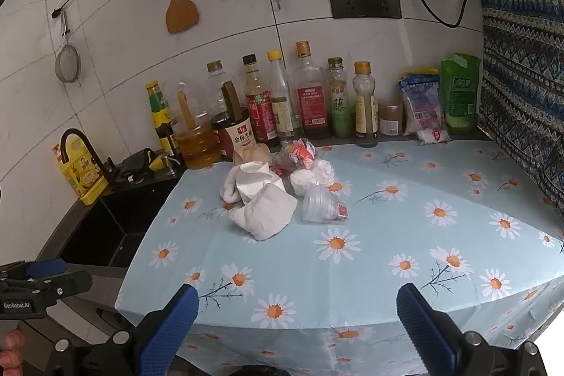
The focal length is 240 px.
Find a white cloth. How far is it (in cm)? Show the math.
Position in the image: (270, 210)
Endpoints: (244, 229), (289, 195)
Size in the image = sqrt((289 - 244)^2 + (229 - 195)^2) = 56 px
Actual size ≈ 8.8 cm
Depth = focal length * actual size / size in the image = 240 * 8.8 / 56 = 37.7 cm
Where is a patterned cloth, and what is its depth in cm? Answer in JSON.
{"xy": [453, 219], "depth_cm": 33.5}
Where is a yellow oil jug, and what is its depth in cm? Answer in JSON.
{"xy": [89, 172], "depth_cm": 61.5}
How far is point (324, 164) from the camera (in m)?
0.413
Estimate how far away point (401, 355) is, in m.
0.354
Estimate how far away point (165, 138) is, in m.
0.586
